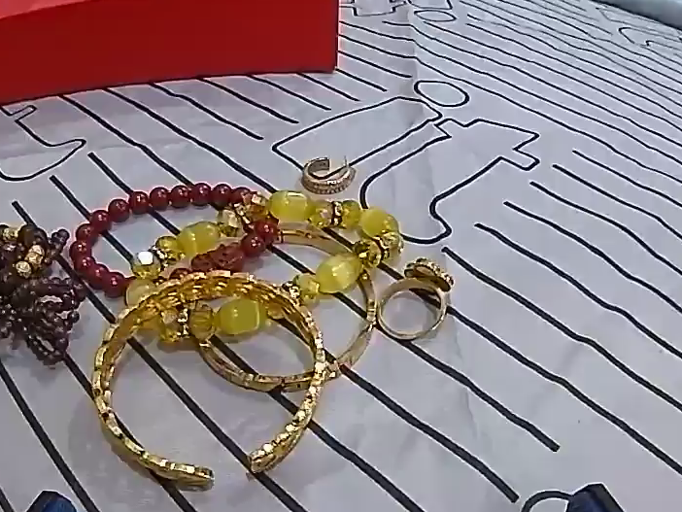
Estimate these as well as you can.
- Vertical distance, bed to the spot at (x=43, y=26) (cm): 4.1
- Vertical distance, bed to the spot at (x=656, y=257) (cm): 0.0
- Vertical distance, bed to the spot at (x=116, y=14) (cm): 4.1
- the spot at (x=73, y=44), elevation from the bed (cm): 2.8
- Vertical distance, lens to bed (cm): 12.7
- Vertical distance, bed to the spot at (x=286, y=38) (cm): 2.0
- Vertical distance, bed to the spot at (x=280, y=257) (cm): 0.0
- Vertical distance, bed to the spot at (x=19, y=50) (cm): 3.0
